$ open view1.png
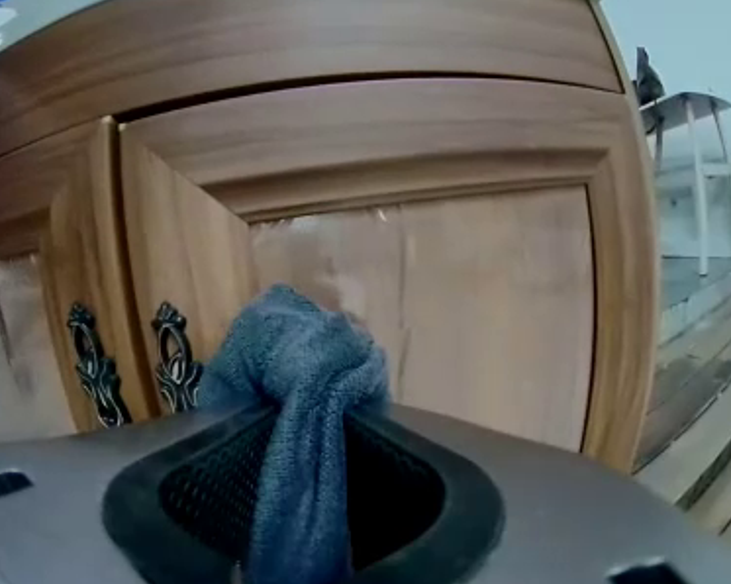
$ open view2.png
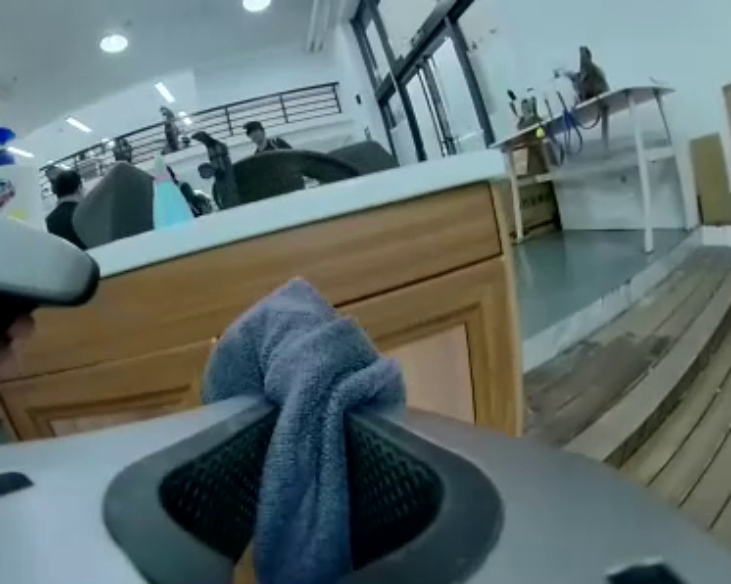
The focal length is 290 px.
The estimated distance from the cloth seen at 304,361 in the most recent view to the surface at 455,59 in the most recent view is 428.1 centimeters.
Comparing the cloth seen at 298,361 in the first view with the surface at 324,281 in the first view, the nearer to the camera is the cloth seen at 298,361 in the first view.
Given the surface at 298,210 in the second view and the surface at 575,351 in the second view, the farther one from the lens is the surface at 575,351 in the second view.
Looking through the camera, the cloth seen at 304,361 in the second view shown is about 8.7 centimeters away.
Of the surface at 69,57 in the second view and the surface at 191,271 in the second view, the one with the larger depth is the surface at 69,57 in the second view.
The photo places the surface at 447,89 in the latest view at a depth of 341.5 centimeters.
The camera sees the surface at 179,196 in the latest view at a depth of 47.4 centimeters.
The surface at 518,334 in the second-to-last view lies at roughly 13.8 centimeters from the camera.
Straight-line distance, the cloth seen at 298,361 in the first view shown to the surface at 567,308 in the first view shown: 13.7 centimeters.
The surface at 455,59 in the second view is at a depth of 302.4 centimeters.
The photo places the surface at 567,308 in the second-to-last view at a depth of 14.2 centimeters.
